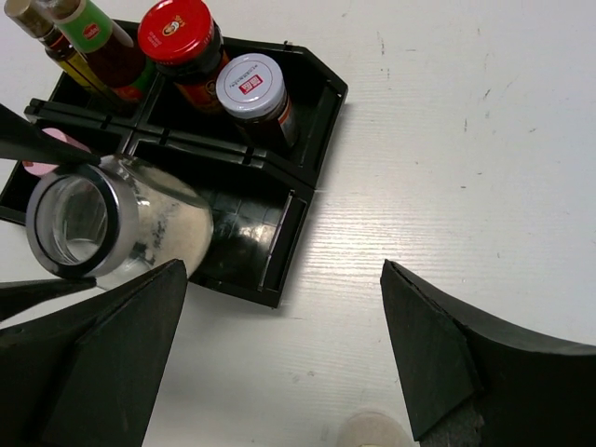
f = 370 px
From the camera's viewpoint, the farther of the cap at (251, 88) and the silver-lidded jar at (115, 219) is the cap.
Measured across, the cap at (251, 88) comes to 0.060 m.
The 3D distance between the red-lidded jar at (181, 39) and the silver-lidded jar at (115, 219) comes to 0.179 m.
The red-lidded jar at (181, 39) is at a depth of 0.299 m.
